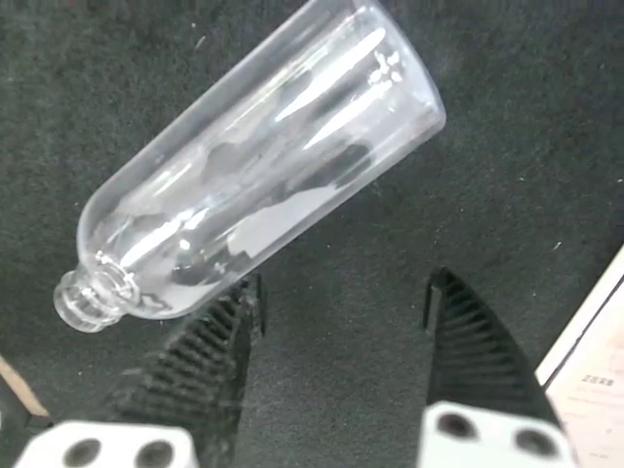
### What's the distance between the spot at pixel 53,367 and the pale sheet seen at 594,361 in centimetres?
around 19.9cm

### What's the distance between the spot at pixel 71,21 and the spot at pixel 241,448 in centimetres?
around 16.7cm

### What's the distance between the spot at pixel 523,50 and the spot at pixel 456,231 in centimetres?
around 5.6cm

